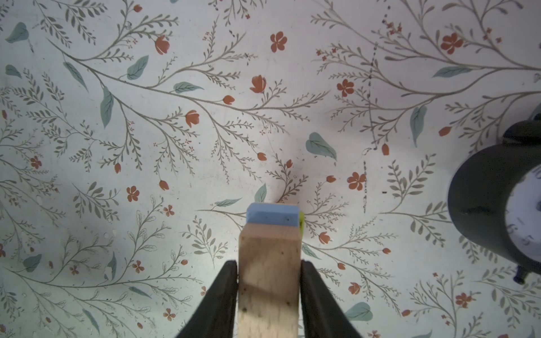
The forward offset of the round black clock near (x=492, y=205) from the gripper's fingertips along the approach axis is 0.044 meters.
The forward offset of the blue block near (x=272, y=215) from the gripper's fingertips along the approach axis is 0.019 meters.
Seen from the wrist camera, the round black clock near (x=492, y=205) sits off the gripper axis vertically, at 0.004 meters up.
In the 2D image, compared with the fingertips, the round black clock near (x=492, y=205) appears higher.
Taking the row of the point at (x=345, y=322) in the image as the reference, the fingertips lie above it.
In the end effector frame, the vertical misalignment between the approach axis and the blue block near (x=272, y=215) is 0.019 meters up.
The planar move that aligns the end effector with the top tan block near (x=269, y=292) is 0.001 meters to the right and 0.002 meters down.
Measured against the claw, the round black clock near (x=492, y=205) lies right.
